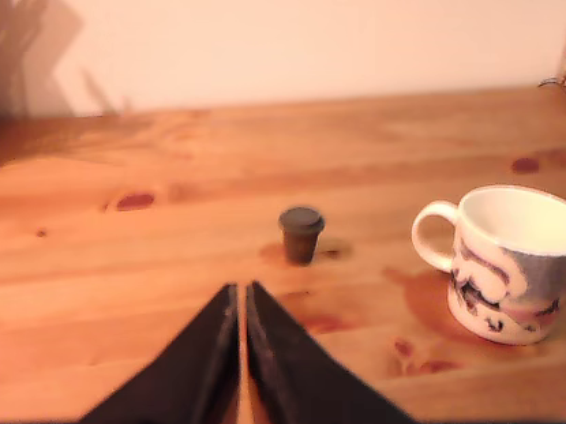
[request] The coffee capsule near x=300, y=235: how long? Roughly is fine.
[reply] 46 mm
[request] what is distance of the coffee cup near x=506, y=261 to the camera
Roughly is fine.
[reply] 392 mm
[request] How far into the scene is the coffee capsule near x=300, y=235, counting from the camera? Roughly is fine.
[reply] 476 mm
[request] Teleop here, how wide is the coffee capsule near x=300, y=235 so I can set the jaws? Roughly is fine.
[reply] 31 mm
